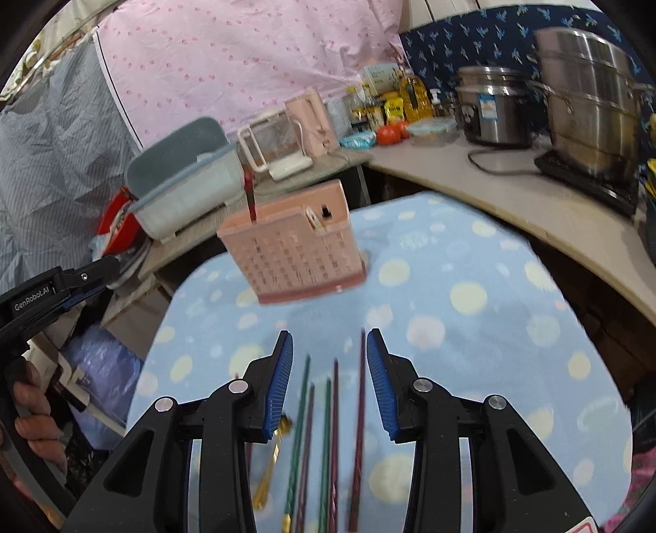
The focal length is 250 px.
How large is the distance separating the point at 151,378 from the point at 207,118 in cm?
78.7

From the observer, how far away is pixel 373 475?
18.1cm

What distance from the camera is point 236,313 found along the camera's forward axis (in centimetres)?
42.7

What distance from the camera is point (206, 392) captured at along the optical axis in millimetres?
309

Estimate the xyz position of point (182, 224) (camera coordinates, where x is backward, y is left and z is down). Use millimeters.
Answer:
(-716, 480, -167)

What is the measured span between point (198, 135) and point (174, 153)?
0.121m

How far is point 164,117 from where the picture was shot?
2.230ft

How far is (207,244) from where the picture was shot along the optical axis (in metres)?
0.726

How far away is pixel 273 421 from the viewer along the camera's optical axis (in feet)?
0.233

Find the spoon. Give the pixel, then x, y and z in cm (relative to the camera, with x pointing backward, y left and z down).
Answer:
(266, 480), at (-19.8, 6.7, 21.6)

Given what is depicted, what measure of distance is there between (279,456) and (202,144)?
3.149 feet

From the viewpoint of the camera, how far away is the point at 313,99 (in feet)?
2.308

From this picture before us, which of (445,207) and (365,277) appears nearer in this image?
(365,277)

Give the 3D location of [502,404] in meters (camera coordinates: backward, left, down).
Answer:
(-0.060, -0.055, 0.042)

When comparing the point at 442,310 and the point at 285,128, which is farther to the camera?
the point at 285,128

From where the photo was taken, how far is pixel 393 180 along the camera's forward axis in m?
0.848

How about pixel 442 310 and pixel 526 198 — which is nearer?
pixel 442 310

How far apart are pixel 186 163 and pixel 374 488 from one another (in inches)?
41.58
